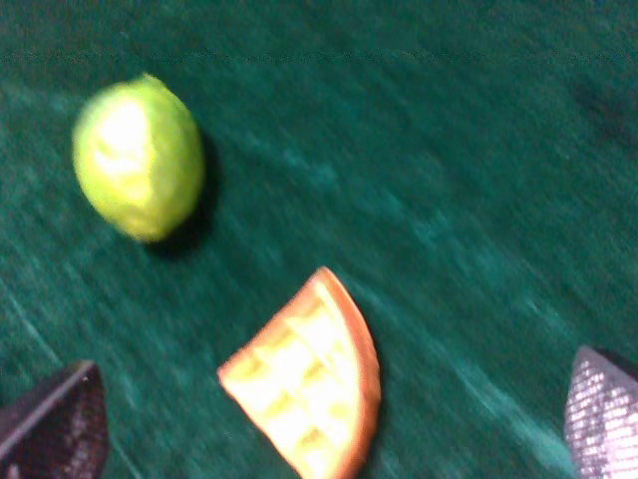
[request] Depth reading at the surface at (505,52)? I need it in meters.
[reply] 0.309
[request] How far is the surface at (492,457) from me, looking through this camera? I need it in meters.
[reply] 0.292
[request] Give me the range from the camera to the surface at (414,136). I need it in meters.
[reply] 0.319
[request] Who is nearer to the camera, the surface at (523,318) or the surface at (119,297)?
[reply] surface at (523,318)
